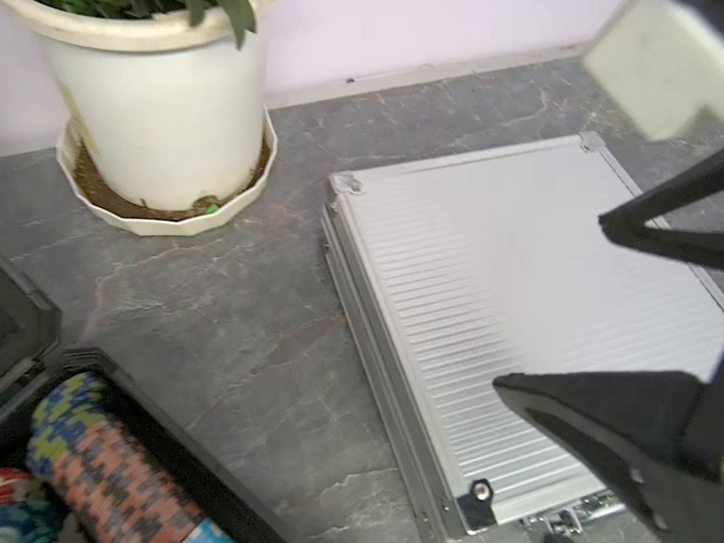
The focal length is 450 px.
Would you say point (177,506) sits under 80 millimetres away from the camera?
No.
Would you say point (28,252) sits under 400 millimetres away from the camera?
Yes.
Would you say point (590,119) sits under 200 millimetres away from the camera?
No.
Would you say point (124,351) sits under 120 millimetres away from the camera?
No.
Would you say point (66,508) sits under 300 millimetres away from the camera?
Yes.
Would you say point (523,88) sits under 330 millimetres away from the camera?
No.
